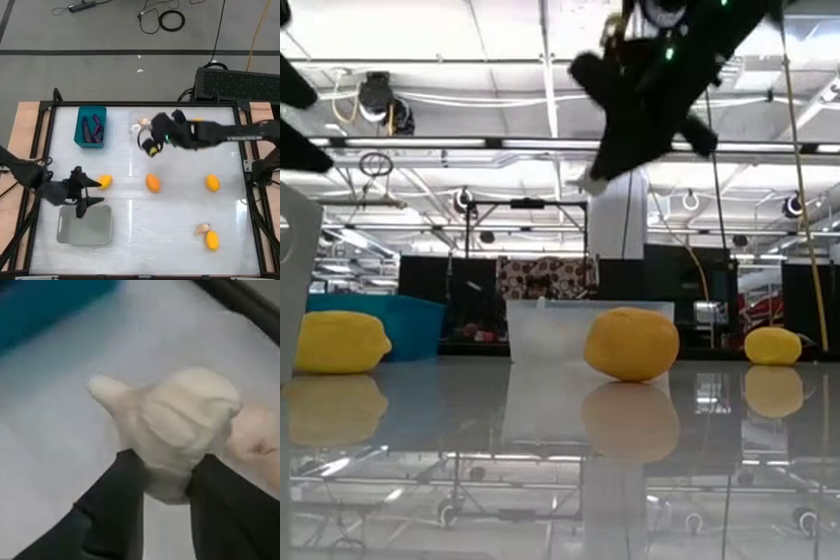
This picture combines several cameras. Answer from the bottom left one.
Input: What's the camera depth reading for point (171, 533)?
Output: Around 30.1 cm.
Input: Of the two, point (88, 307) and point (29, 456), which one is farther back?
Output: Point (88, 307) sits farther back.
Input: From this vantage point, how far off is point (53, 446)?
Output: 32.4 cm from the camera.
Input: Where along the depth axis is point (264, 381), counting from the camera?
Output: About 36.5 cm.
